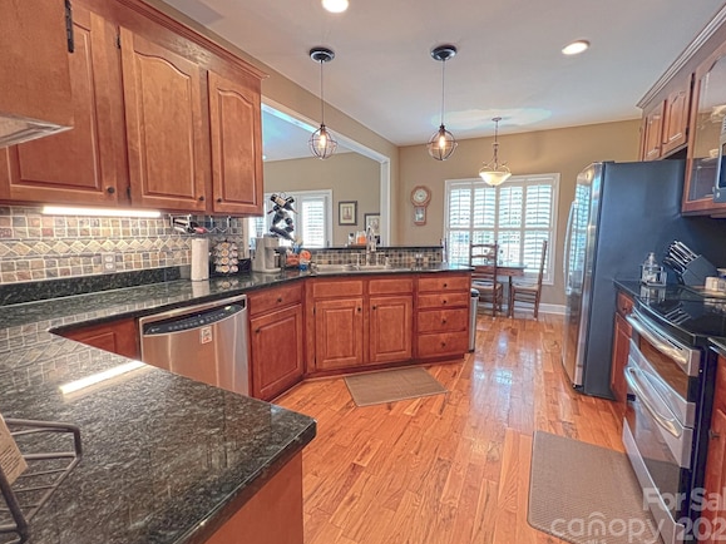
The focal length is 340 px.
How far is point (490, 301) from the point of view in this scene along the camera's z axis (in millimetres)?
5113

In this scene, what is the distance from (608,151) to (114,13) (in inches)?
207

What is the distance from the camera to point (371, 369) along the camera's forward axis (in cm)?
302

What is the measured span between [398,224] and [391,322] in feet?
10.5

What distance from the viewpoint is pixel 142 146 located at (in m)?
1.89

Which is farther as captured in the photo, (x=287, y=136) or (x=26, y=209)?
(x=287, y=136)

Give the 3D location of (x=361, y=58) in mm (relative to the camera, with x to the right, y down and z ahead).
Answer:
(-8, -1759, 2767)

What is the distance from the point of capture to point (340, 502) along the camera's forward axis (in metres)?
1.65

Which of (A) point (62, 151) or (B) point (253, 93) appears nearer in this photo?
(A) point (62, 151)

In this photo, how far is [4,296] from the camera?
1642 mm

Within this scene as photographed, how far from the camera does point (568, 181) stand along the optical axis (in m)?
4.69

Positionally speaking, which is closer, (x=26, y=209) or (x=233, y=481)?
(x=233, y=481)

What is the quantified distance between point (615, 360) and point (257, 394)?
2488 mm

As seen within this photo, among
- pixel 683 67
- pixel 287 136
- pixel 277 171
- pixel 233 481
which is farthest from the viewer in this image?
pixel 277 171

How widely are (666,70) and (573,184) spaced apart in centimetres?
200

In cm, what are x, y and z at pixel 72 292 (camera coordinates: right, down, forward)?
(-154, 11, 187)

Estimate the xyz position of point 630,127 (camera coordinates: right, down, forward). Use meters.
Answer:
(3.43, -1.86, 4.27)

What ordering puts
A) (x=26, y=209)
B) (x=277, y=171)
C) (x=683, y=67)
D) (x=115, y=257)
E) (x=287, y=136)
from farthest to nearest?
(x=277, y=171)
(x=287, y=136)
(x=683, y=67)
(x=115, y=257)
(x=26, y=209)

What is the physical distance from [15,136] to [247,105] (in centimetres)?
231

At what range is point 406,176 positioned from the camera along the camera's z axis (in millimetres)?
5797

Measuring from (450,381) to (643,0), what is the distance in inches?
113

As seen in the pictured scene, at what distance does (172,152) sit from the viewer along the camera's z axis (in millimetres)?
2032

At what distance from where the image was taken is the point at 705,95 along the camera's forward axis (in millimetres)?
2103
